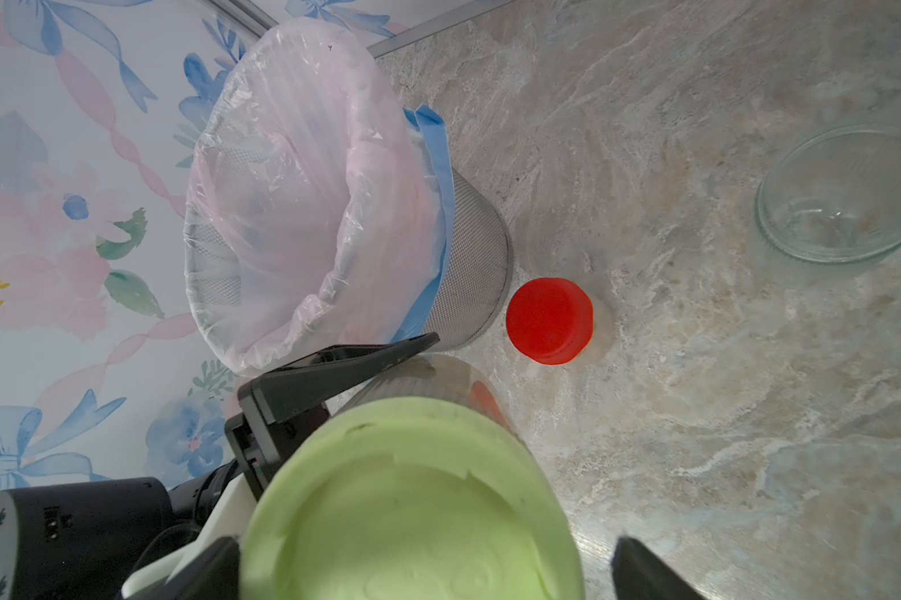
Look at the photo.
**how far r the fingers from the red lid located at (x=549, y=315)
(A) 10.2 inches
(B) 1.4 inches
(C) 2.7 inches
(D) 5.3 inches**
A

**How far do I shift left or right to line up with the matt green plastic lid located at (x=412, y=572)? Report lengths in inches.**
0.2 inches left

